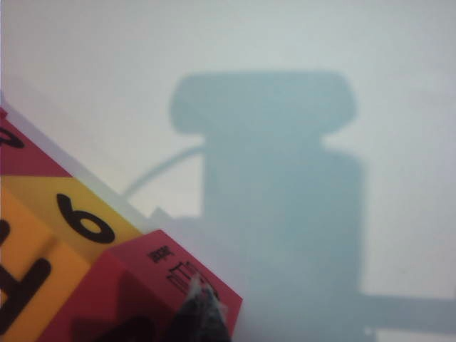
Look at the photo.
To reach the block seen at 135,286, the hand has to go left.
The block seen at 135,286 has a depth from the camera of 10cm.
